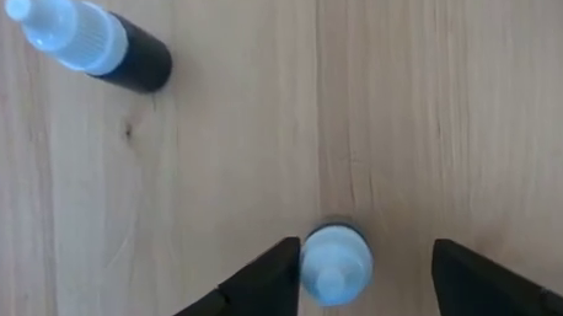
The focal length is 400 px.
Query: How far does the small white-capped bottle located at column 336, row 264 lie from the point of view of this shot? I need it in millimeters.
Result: Roughly 90 millimeters.
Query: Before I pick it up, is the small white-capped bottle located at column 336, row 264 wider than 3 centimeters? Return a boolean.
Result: False
